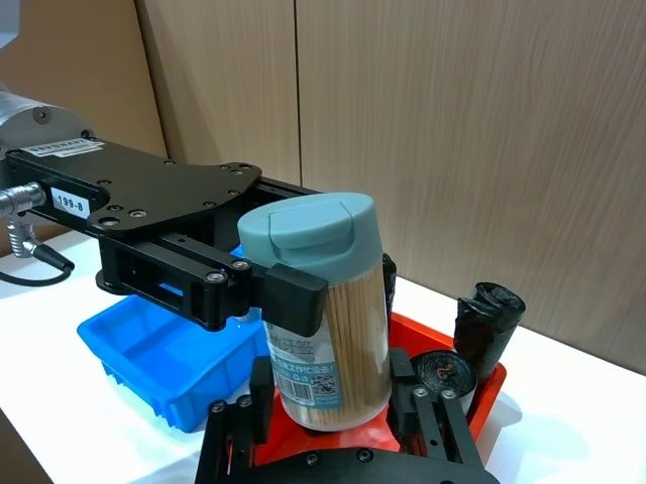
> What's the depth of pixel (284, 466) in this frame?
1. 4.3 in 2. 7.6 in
1
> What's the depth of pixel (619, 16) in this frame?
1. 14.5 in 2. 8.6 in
1
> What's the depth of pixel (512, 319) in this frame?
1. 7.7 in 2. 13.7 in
2
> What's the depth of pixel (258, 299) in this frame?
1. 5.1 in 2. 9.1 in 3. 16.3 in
1
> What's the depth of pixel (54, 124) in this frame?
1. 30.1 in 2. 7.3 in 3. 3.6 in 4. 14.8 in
2
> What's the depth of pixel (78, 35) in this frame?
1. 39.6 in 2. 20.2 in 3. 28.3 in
3
